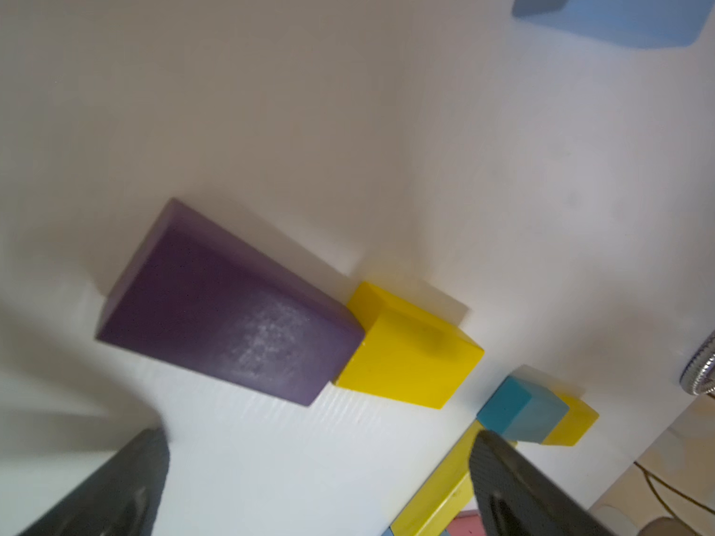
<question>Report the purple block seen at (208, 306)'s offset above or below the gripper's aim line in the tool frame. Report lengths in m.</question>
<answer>0.049 up</answer>
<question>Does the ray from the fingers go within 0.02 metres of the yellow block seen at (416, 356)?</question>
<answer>No.</answer>
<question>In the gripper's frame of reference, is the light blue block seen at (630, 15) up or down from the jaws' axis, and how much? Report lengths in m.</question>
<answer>0.105 up</answer>
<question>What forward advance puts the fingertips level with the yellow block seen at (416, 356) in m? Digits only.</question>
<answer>0.019</answer>
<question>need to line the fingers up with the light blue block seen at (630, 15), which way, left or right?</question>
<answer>right</answer>
